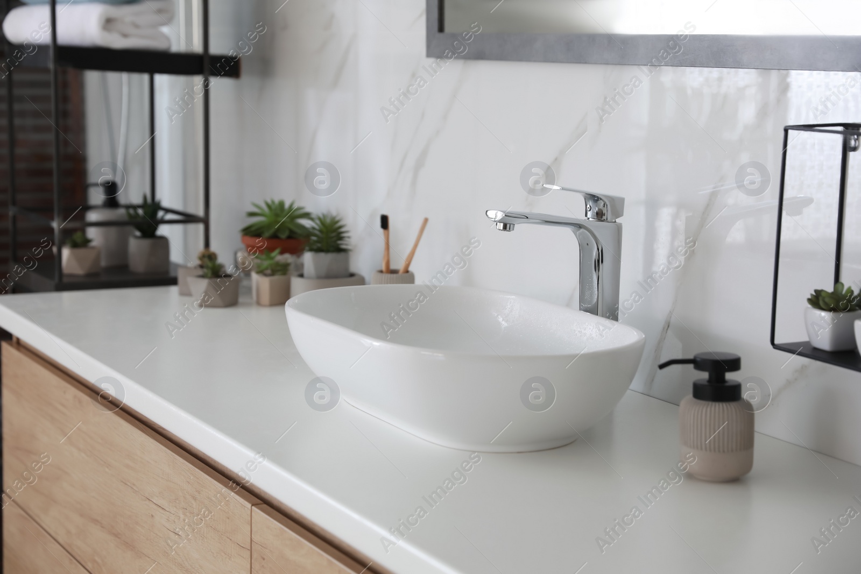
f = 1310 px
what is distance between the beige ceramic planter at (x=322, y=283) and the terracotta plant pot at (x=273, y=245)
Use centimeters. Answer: approx 23.6 cm
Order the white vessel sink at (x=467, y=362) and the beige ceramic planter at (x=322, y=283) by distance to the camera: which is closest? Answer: The white vessel sink is closer.
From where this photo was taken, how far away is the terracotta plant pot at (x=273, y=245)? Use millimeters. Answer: 2609 mm, roughly.
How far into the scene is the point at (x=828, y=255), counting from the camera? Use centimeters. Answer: Around 170.8 cm.
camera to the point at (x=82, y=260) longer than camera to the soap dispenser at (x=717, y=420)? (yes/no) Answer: yes
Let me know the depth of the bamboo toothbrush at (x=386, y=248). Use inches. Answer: It's about 91.1 in away.
